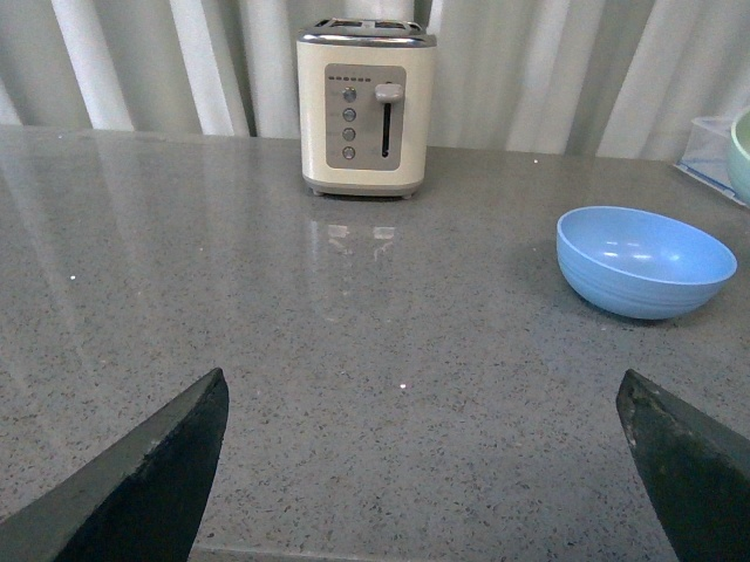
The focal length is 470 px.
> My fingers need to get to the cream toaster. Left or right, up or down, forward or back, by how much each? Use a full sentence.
Expressed in the hand's own frame, the displacement to the cream toaster is 1.7 cm left, 2.4 cm up and 44.4 cm forward.
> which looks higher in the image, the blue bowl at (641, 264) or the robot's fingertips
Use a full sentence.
The blue bowl at (641, 264) is higher in the image.
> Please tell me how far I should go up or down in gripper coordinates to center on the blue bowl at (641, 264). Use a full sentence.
The gripper's vertical error to the blue bowl at (641, 264), expressed in its own frame, is 12.3 cm down.
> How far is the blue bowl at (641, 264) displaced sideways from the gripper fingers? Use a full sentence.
The left/right displacement of the blue bowl at (641, 264) relative to the tool tip is 23.5 cm right.
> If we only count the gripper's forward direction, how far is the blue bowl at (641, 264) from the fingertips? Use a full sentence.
The forward offset of the blue bowl at (641, 264) from the gripper's fingertips along the gripper's pointing direction is 30.0 cm.
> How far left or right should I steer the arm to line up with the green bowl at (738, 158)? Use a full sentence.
The lateral shift required before the jaws line up with the green bowl at (738, 158) is 26.3 cm right.
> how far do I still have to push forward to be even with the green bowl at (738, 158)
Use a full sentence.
Depth-wise, along the approach, the green bowl at (738, 158) lies in front of the fingers by 26.9 cm.
